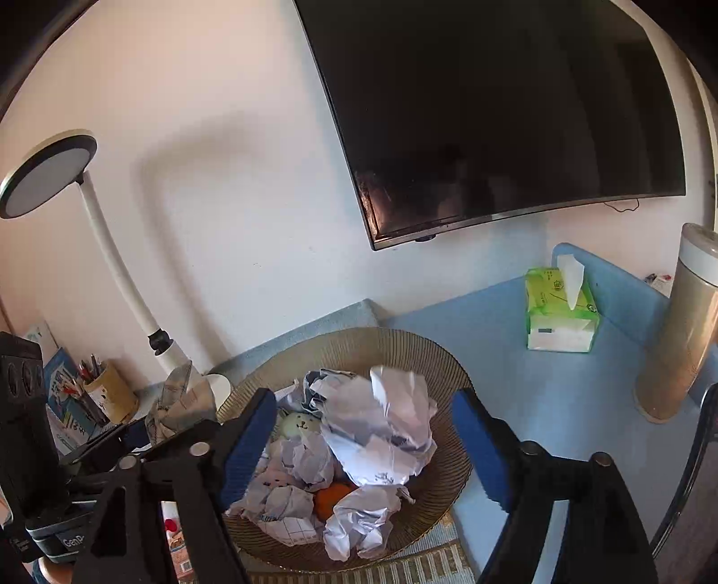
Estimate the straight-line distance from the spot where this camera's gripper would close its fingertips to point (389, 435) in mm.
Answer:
59

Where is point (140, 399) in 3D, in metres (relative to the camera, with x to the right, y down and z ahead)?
(-0.503, 0.183, 0.456)

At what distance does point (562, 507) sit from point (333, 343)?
0.310 m

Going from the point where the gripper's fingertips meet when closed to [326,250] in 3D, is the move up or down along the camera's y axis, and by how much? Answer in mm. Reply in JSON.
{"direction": "up", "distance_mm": 136}

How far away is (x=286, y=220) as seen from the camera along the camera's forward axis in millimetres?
364

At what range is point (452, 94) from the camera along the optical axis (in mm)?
216

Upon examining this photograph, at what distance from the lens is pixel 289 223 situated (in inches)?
14.43

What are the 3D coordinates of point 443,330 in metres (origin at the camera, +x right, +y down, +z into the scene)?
(0.123, 0.018, 0.408)

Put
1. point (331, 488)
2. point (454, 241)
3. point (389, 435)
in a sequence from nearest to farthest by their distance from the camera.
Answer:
1. point (389, 435)
2. point (331, 488)
3. point (454, 241)

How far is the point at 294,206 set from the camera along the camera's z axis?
35.6 centimetres

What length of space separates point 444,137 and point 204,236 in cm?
34.9

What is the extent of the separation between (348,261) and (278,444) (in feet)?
0.904

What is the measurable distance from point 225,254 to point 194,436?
0.328 m

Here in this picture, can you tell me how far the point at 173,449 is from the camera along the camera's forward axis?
0.321ft

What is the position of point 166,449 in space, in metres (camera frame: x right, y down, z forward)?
(-0.092, 0.061, 0.095)

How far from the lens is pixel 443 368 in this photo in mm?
255

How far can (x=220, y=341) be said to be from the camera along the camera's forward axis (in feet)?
1.452

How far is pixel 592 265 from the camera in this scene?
1.035ft

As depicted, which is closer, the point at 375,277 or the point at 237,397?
the point at 237,397

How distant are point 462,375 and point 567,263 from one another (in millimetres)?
204

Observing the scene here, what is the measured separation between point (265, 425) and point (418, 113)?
302mm

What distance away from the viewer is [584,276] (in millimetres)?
338

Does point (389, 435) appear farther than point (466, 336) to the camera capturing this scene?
No

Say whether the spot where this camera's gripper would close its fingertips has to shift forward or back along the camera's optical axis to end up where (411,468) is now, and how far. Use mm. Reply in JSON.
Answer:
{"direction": "forward", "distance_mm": 35}

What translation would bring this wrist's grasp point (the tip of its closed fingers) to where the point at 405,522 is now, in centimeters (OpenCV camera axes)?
(2.9, 10.5, 2.3)

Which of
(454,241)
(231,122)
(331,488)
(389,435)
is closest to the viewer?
(389,435)

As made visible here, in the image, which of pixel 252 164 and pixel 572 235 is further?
pixel 572 235
